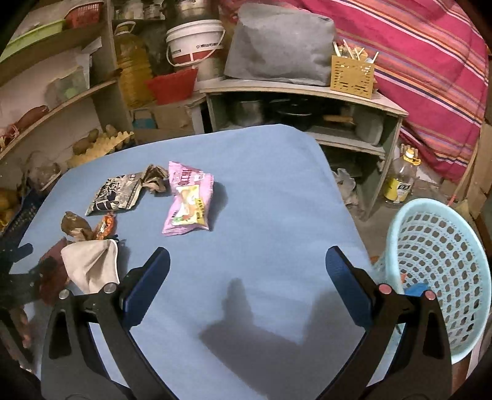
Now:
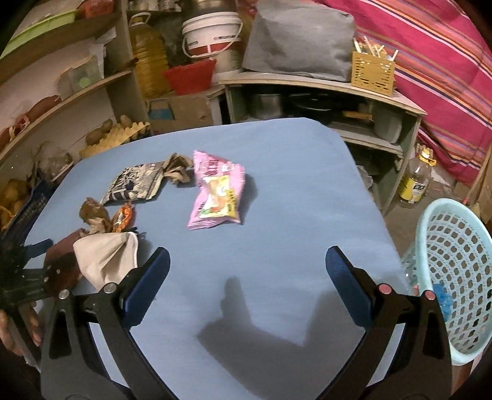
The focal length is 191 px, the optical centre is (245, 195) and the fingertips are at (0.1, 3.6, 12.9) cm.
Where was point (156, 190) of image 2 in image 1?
[135, 200]
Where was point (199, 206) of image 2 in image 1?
[172, 214]
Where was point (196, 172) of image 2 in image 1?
[171, 182]
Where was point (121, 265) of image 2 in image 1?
[103, 270]
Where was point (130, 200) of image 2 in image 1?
[112, 210]
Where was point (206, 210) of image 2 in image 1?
[178, 217]
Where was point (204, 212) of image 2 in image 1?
[177, 219]
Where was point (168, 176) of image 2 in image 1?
[146, 186]
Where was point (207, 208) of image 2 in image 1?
[179, 216]
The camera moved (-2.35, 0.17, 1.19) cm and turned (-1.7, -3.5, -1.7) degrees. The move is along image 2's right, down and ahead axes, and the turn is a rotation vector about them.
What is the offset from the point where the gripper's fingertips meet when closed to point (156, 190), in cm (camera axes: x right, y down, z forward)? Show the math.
Same point in image 1: (135, 200)
Lens distortion: too large to triangulate
Estimated depth ≈ 26.4 cm
Right of the camera ≈ -13.4 cm
Down from the camera ≈ -0.8 cm
Offset = (right, down, depth) - fingertips = (-13.4, -0.8, 26.4) - (0.1, 3.6, 12.9) = (-13.5, -4.4, 13.5) cm
Between the fingers? no
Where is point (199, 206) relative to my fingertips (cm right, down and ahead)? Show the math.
Same point in image 1: (172, 214)
Lens distortion: too large to triangulate
Estimated depth ≈ 22.3 cm
Right of the camera ≈ -5.6 cm
Down from the camera ≈ 1.2 cm
Offset = (right, down, depth) - fingertips = (-5.6, 1.2, 22.3) - (0.1, 3.6, 12.9) = (-5.7, -2.4, 9.4) cm
Between the fingers? no
